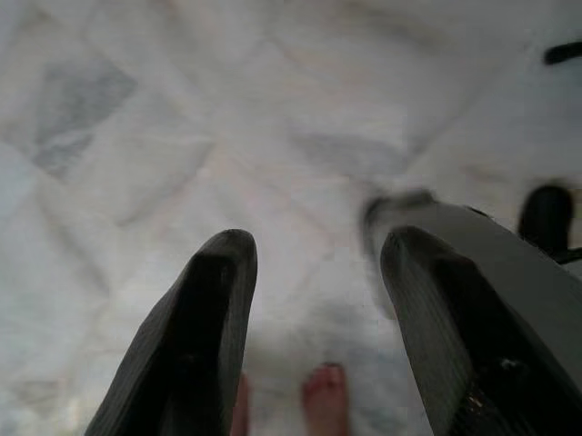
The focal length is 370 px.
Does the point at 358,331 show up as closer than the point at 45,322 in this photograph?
Yes

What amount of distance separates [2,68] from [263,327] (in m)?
0.758

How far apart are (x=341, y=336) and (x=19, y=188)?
705 millimetres

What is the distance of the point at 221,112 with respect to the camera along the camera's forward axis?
623 mm

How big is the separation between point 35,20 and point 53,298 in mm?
584

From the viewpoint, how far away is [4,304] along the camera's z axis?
0.809m

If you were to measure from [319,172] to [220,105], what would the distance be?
0.660 ft

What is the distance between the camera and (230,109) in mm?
620

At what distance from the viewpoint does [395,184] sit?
598 millimetres

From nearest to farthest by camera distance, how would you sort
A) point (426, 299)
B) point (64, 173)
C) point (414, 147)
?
point (426, 299) → point (414, 147) → point (64, 173)

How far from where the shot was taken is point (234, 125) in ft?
2.044

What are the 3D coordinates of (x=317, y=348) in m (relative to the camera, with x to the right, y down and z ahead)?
(0.041, 0.229, 0.662)

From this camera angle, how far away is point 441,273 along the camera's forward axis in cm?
7.1

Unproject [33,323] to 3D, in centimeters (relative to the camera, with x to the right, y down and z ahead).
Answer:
(-56.8, 22.4, 80.2)

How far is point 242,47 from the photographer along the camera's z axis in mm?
602

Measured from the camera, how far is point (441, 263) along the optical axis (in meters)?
0.073

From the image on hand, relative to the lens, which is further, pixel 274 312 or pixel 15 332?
pixel 15 332

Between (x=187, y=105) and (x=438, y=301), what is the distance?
63.7 cm

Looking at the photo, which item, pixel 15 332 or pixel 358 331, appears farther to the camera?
pixel 15 332

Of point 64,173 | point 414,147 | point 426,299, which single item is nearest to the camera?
point 426,299

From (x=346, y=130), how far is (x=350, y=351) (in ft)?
1.252

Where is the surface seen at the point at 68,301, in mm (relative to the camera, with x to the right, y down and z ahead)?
(-475, 169, 776)

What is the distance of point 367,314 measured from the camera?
63.8 cm
